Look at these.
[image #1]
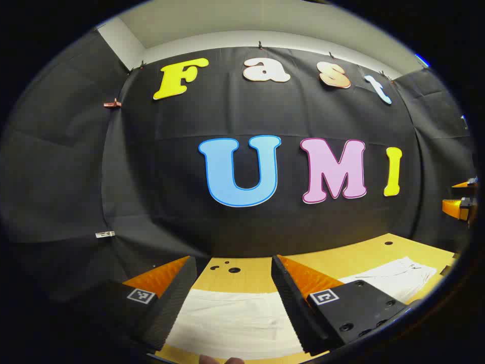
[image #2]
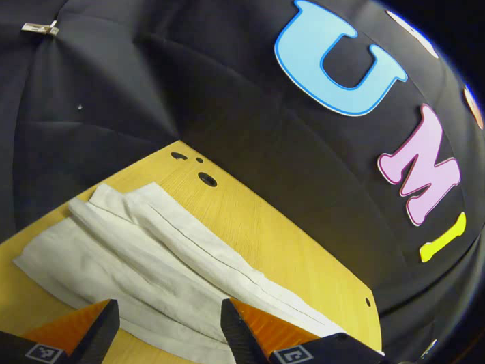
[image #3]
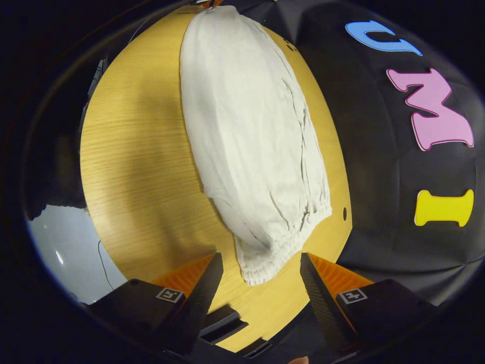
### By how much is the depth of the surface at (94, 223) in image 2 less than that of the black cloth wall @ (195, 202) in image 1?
434 mm.

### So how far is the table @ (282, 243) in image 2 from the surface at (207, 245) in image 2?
268 mm.

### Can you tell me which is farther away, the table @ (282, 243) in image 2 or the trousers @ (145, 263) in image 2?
The table.

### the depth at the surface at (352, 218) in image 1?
609 mm.

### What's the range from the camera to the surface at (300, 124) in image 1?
585 mm.

